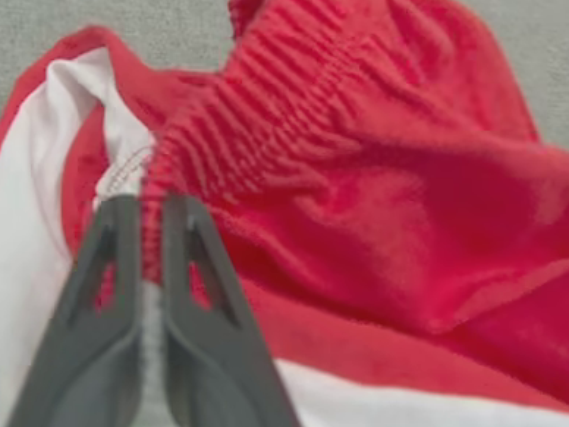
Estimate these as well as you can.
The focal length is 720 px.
which nearer the surface at (47, 75) vs the surface at (164, 46): the surface at (47, 75)
the surface at (40, 82) depth from viewpoint: 20.5 centimeters
the surface at (147, 30) distance from lens: 25.7 centimeters
lens-to-surface at (16, 129) distance: 19.0 centimeters
the surface at (131, 0) camera depth: 26.7 centimeters
sensor-to-surface at (132, 12) distance: 26.2 centimeters
